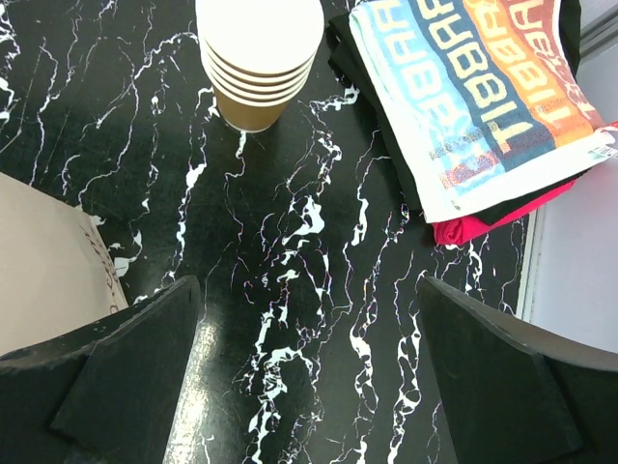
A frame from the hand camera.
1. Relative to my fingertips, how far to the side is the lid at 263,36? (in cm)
3.1 left
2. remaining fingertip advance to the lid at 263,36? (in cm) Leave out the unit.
18.7
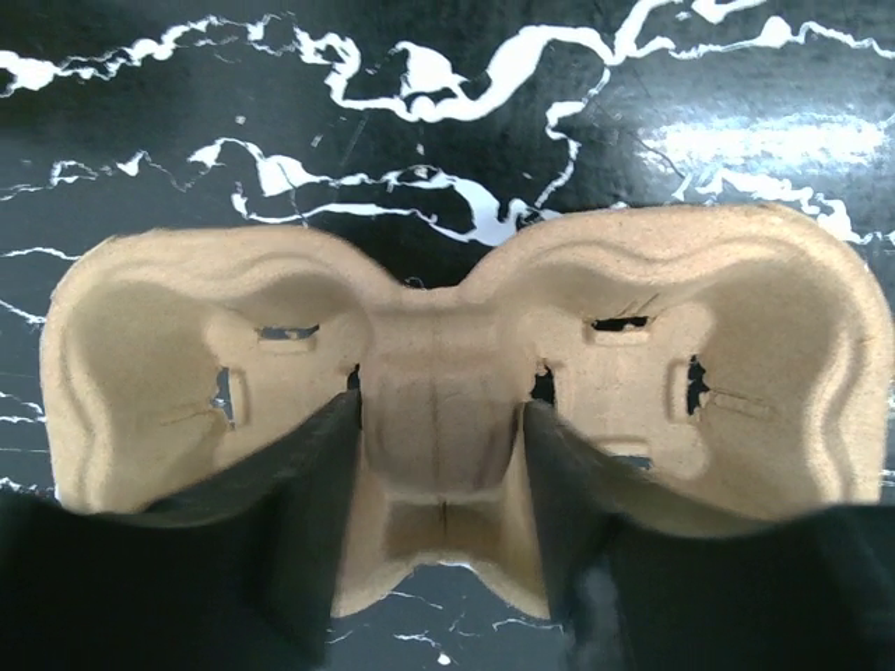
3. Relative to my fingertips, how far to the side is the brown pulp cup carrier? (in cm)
7.8 right
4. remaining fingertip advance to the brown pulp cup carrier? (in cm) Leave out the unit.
1.9
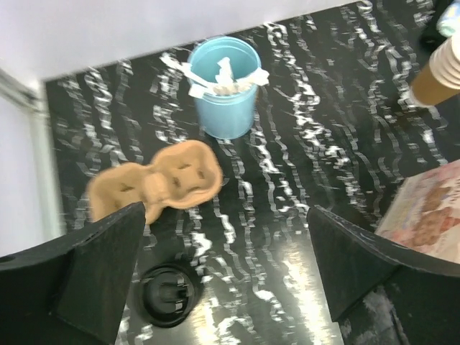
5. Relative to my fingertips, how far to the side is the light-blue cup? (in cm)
0.8 left
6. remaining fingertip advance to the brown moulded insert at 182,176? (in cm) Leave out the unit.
24.1
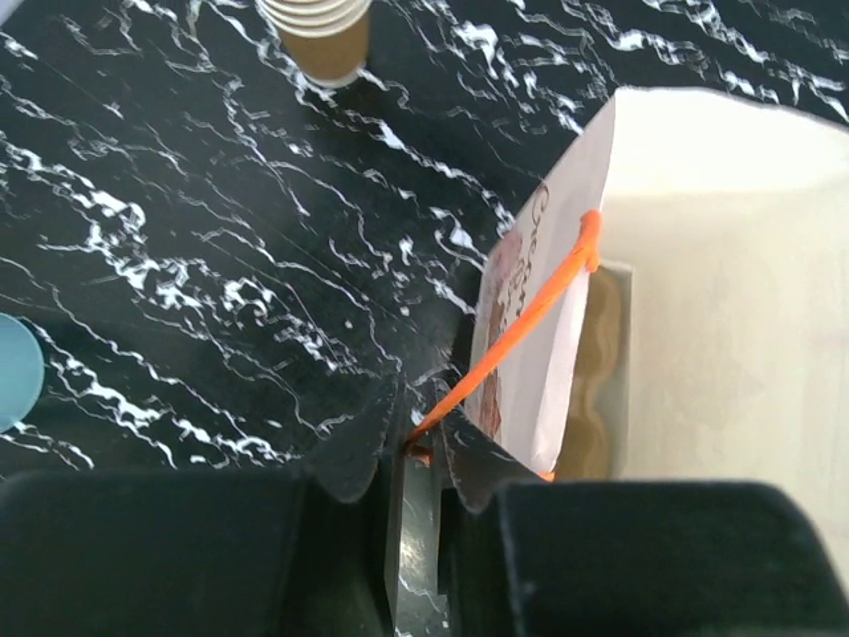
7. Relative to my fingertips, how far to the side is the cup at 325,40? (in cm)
7.5 left
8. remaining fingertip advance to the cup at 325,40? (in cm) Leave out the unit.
32.2
